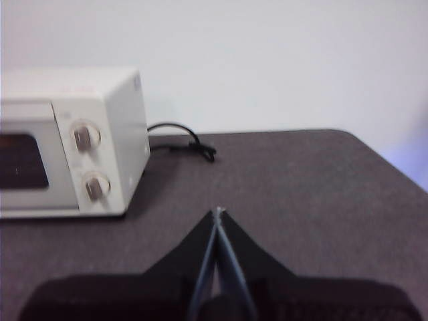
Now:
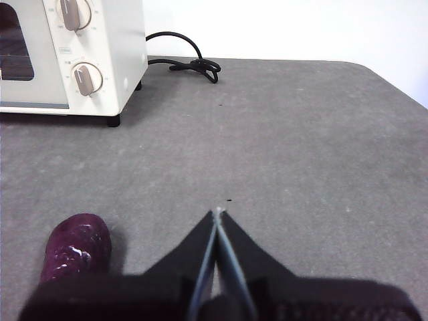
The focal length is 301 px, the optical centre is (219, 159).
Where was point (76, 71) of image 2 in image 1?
[87, 182]
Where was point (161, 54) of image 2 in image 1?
[161, 134]
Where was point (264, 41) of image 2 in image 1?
[255, 116]
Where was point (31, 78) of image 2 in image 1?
[46, 189]
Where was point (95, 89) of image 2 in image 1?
[103, 194]
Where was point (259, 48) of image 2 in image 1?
[250, 122]
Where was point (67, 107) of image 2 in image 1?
[78, 209]
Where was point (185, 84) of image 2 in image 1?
[184, 165]
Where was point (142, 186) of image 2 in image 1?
hidden
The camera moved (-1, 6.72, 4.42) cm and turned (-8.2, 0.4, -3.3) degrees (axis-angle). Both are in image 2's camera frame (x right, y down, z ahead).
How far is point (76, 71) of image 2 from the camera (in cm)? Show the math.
Same point in image 1: (87, 182)
Lens distortion: small
Corrected for the turn = (87, 182) rotated by (8.2, -0.4, 3.3) degrees = (84, 131)
Disparity in y = 131 - 71 = 60 px
Pixels from centre = 131 - 159 = -28 px
Depth = (focal length * move down - pixels from centre * move ahead) / disparity = (301 * 6.72 - (-28) * 4.42) / 60 = (2022.72 - (-123.76)) / 60 = 2146.48 / 60 = 35.8 cm
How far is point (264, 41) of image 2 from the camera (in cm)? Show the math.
Same point in image 1: (255, 116)
Lens distortion: small
Corrected for the turn = (255, 116) rotated by (8.2, -0.4, 3.3) degrees = (258, 73)
Disparity in y = 73 - 41 = 32 px
Pixels from centre = 73 - 159 = -86 px
Depth = (focal length * move down - pixels from centre * move ahead) / disparity = (301 * 6.72 - (-86) * 4.42) / 32 = (2022.72 - (-380.12)) / 32 = 2402.84 / 32 = 75.1 cm
